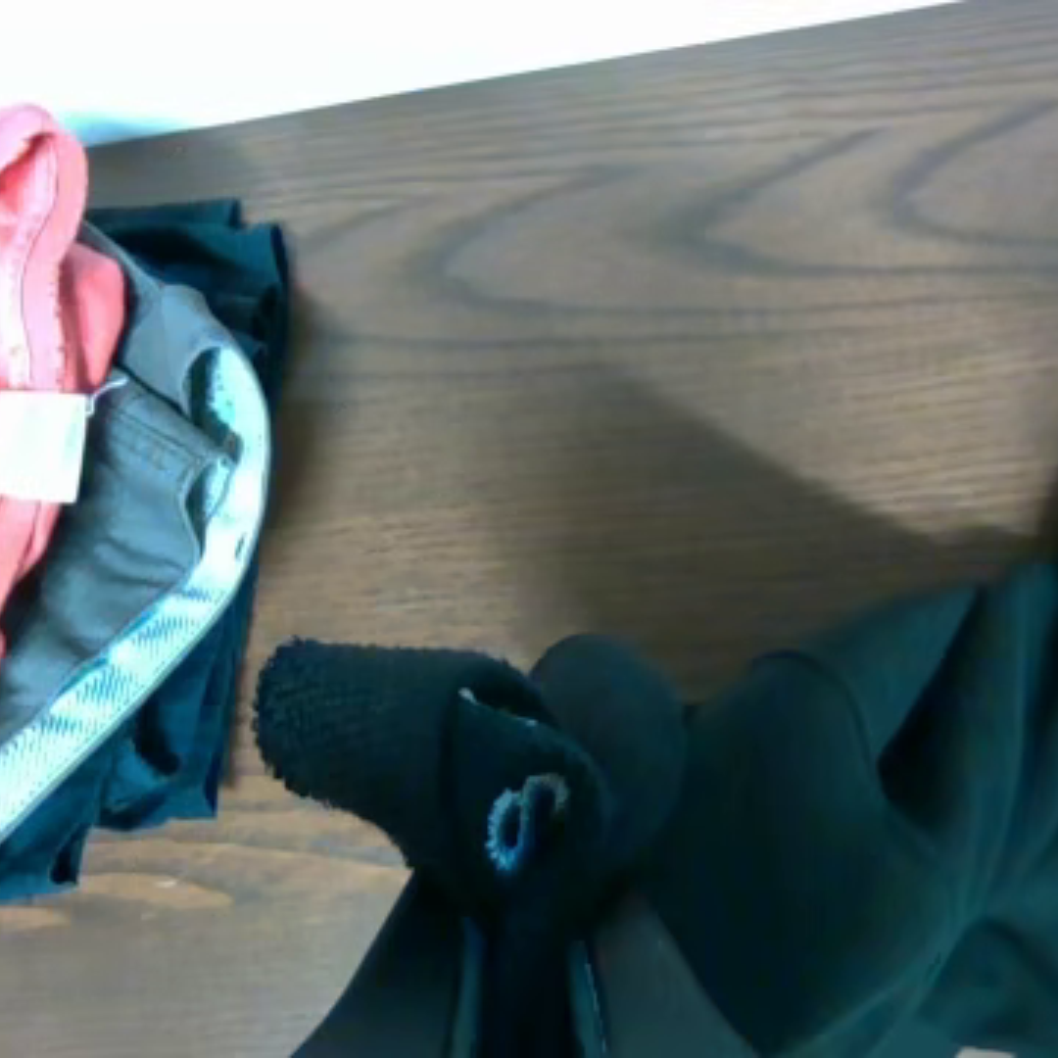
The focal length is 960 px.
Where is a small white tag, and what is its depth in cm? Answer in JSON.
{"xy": [30, 442], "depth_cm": 28.2}
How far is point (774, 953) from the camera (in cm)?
29.1
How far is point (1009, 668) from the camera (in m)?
0.32
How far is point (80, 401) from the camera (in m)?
0.28
